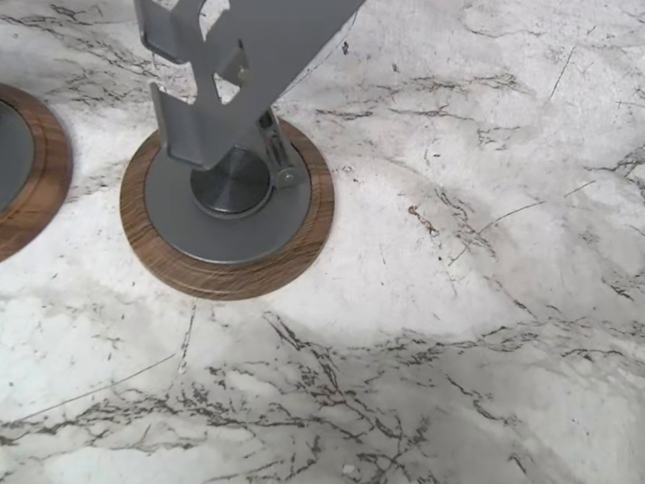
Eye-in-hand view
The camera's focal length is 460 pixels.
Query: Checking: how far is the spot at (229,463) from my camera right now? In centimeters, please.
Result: I'd estimate 16.9 centimeters.
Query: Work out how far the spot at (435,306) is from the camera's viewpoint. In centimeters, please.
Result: I'd estimate 20.5 centimeters.
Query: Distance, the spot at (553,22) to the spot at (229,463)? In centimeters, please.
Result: approx 31.7 centimeters
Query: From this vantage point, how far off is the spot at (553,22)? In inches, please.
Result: 12.1 inches, roughly.
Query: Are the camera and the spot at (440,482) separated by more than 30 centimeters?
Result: no
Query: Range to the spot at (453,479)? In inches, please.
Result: I'd say 6.8 inches.
